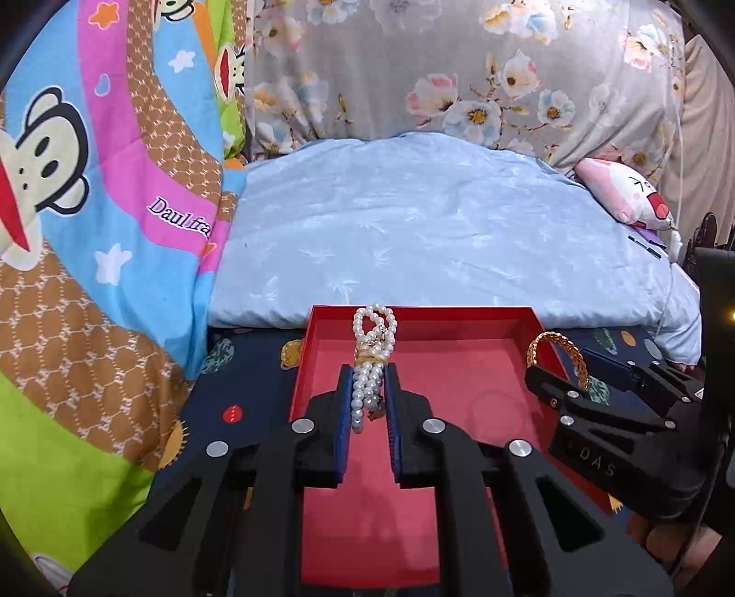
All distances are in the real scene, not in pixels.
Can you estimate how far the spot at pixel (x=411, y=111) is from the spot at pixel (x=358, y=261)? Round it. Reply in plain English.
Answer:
Going straight from the spot at pixel (x=358, y=261) to the spot at pixel (x=411, y=111) covers 75 cm.
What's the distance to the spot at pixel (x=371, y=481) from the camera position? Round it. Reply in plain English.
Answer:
The depth of the spot at pixel (x=371, y=481) is 19 cm.
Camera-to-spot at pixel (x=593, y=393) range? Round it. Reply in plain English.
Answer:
Looking through the camera, the spot at pixel (x=593, y=393) is about 24 cm away.
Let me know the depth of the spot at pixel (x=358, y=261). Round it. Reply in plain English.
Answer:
In camera coordinates, the spot at pixel (x=358, y=261) has a depth of 36 cm.
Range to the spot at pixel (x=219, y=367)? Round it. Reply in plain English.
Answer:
The distance between the lens and the spot at pixel (x=219, y=367) is 27 cm.
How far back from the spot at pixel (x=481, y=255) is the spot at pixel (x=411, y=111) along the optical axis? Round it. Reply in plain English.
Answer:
The camera's distance to the spot at pixel (x=411, y=111) is greater than its distance to the spot at pixel (x=481, y=255) by 42 cm.
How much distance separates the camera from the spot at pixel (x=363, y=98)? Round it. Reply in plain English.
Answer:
Seen from the camera, the spot at pixel (x=363, y=98) lies at a depth of 77 cm.
